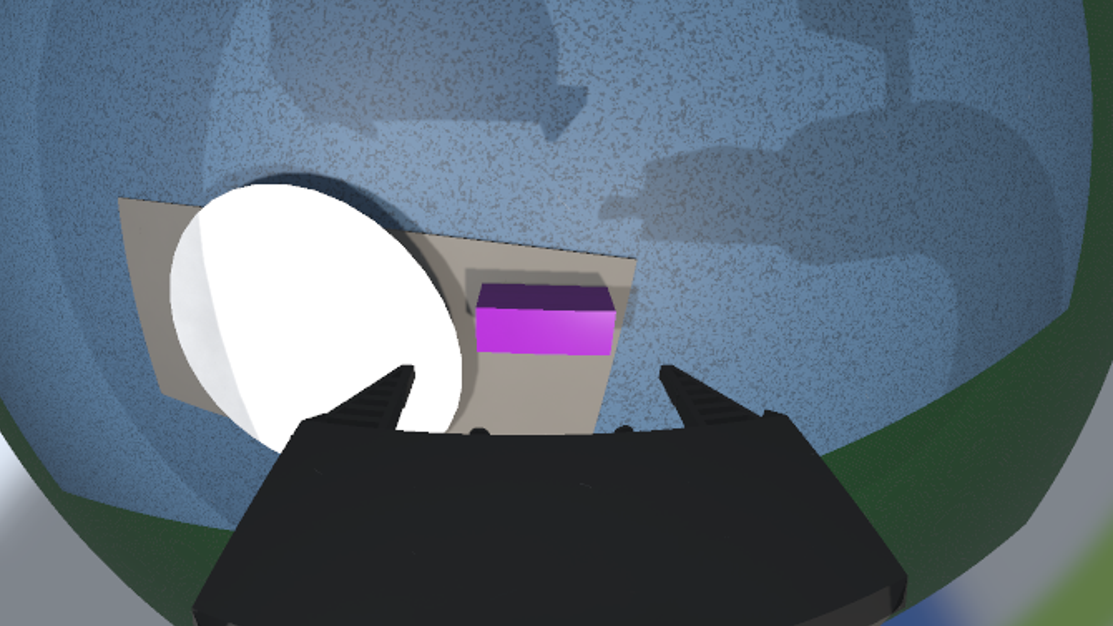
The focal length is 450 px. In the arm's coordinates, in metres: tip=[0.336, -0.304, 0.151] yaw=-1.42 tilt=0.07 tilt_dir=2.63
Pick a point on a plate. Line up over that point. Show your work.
Plate: pixel (306, 313)
Going straight down, the gripper lands at: (537, 232)
Offset right in the image ≈ -0.179 m
Offset up in the image ≈ -0.068 m
Image right, in the arm's axes = (cos(yaw), sin(yaw)) = (cos(-1.42), sin(-1.42)) = (0.150, -0.989)
Image up, in the arm's axes = (-sin(yaw), cos(yaw)) = (0.989, 0.150)
Move = offset right × image right + offset up × image up = -0.179 × (0.150, -0.989) + (-0.068) × (0.989, 0.150) = (-0.094, 0.167) m
Goal = tip + move = (0.336, -0.304) + (-0.094, 0.167) = (0.242, -0.137) m
Distance to move = √((-0.094)² + 0.167²) = 0.192 m
Lined up to begin with (within 0.02 m)? 0.192 ≥ 0.02, so no
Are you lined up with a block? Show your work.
Block: pixel (545, 319)
Going straight down, the gripper lands at: (537, 232)
Offset right in the image ≈ 0.006 m
Offset up in the image ≈ -0.044 m
Image right, in the arm's axes = (cos(yaw), sin(yaw)) = (cos(-1.42), sin(-1.42)) = (0.150, -0.989)
Image up, in the arm's axes = (-sin(yaw), cos(yaw)) = (0.989, 0.150)
Move = offset right × image right + offset up × image up = 0.006 × (0.150, -0.989) + (-0.044) × (0.989, 0.150) = (-0.043, -0.013) m
Goal = tip + move = (0.336, -0.304) + (-0.043, -0.013) = (0.293, -0.317) m
Distance to move = √((-0.043)² + (-0.013)²) = 0.045 m
Lined up (within 0.02 m)? 0.045 ≥ 0.02, so no
